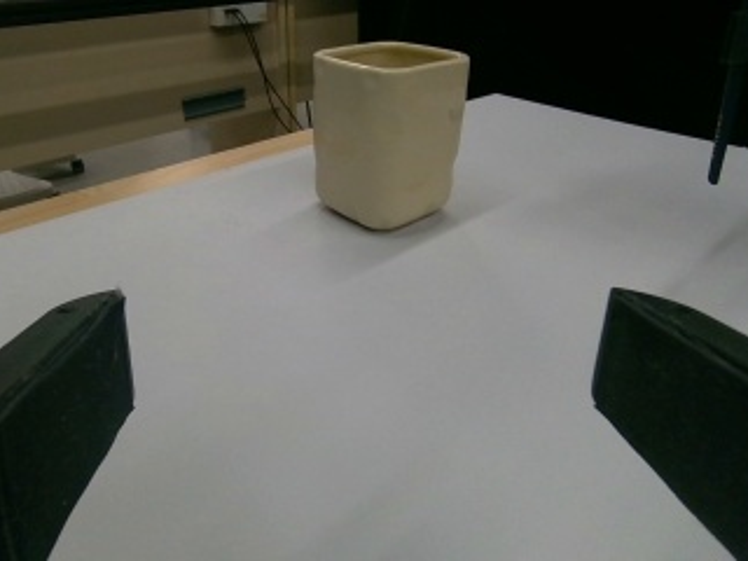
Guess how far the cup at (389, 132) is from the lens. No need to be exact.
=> 31 centimeters
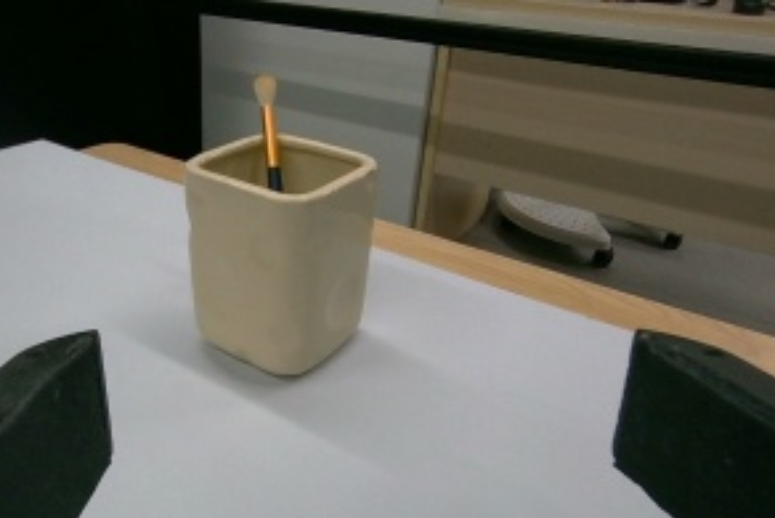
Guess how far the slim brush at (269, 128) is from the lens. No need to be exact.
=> 32 centimeters
